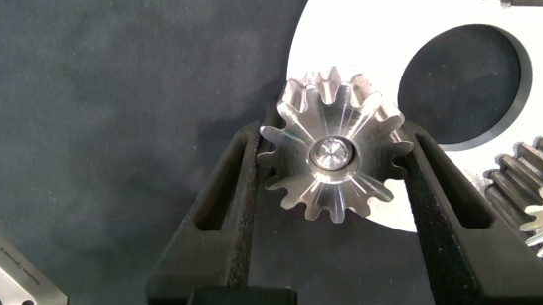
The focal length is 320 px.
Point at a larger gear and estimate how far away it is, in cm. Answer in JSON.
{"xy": [335, 158], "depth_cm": 10.7}
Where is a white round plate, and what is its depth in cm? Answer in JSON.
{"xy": [373, 42], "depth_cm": 12.1}
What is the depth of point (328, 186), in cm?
10.8
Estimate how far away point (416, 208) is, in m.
0.10
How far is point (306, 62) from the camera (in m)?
0.12
